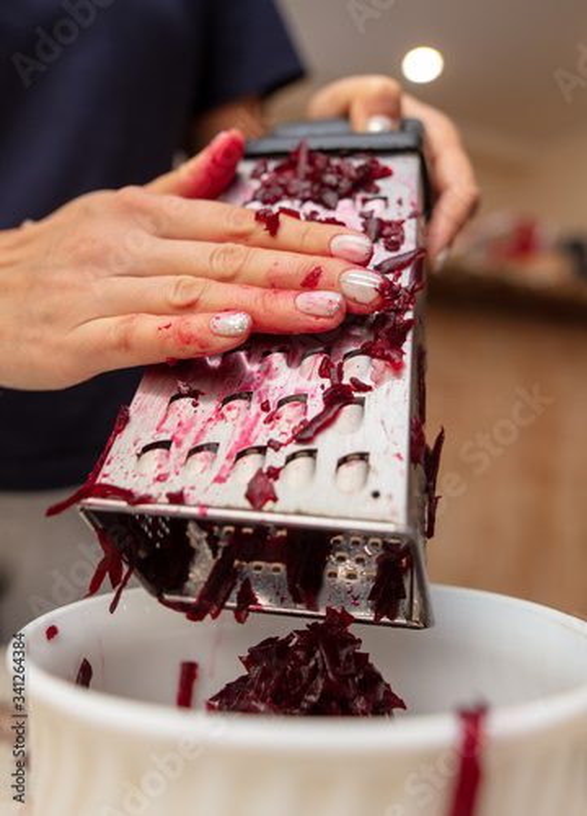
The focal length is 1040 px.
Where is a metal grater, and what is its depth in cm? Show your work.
Location: (256, 430)
Edge pixels: (227, 606), (408, 121)
Span in the image = √((408 - 227)² + (606 - 121)²) = 518 px
Physical span ≈ 17.0 cm
Depth = focal length × physical span / span in the image = 1040 × 17.0 / 518 = 34.1 cm
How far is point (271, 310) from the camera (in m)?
0.362
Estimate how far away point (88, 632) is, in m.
0.355
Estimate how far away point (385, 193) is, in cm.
40.6
